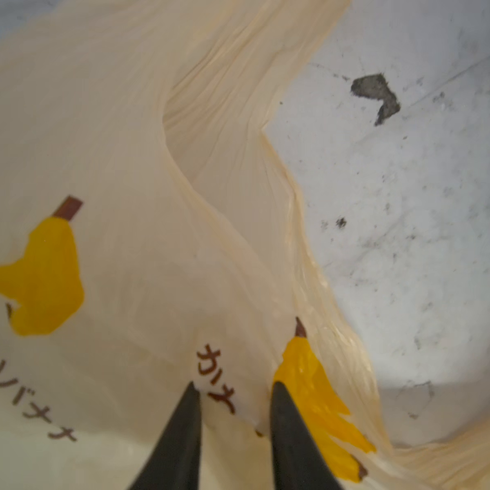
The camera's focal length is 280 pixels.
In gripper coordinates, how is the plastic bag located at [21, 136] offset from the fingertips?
3.8 inches to the left, 2.8 inches up and 2.7 inches forward
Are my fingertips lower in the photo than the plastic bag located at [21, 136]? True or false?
True
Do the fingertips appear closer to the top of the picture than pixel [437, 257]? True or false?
False
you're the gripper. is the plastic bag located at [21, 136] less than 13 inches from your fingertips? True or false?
True
